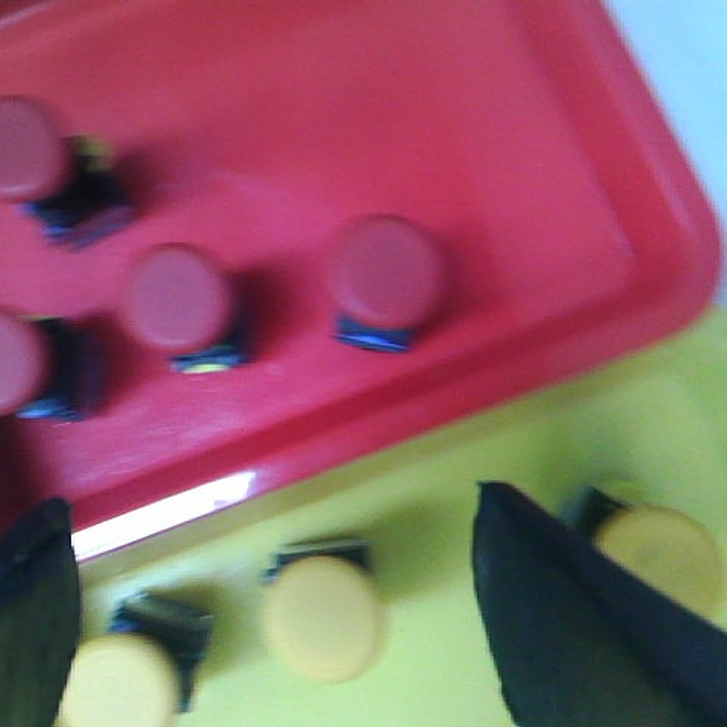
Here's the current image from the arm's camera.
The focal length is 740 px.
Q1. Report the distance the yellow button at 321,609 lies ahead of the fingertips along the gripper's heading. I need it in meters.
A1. 0.091 meters

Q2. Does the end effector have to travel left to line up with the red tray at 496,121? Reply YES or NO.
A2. NO

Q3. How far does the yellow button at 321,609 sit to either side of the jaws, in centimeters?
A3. right by 1.3 centimeters

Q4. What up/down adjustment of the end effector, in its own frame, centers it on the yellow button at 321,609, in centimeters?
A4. down by 8.7 centimeters

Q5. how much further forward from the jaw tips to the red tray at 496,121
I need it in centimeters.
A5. 23.8 centimeters

